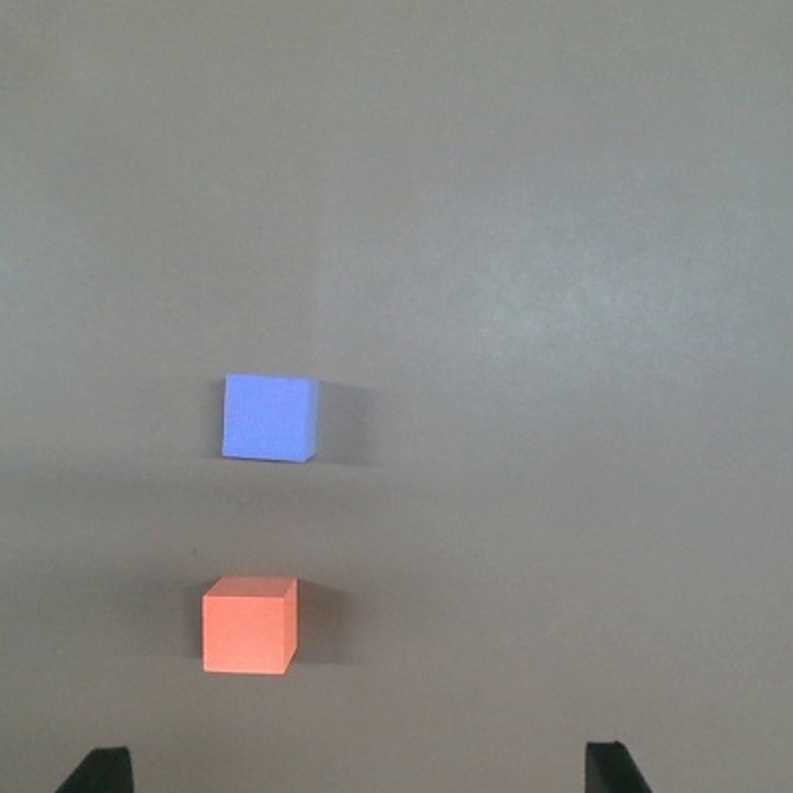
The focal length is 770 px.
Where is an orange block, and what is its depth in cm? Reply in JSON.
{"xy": [250, 613], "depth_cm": 57.9}
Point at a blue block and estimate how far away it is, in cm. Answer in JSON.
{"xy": [272, 411], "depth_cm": 55.5}
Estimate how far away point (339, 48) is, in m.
0.575
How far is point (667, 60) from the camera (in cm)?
57.2
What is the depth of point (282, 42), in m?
0.576
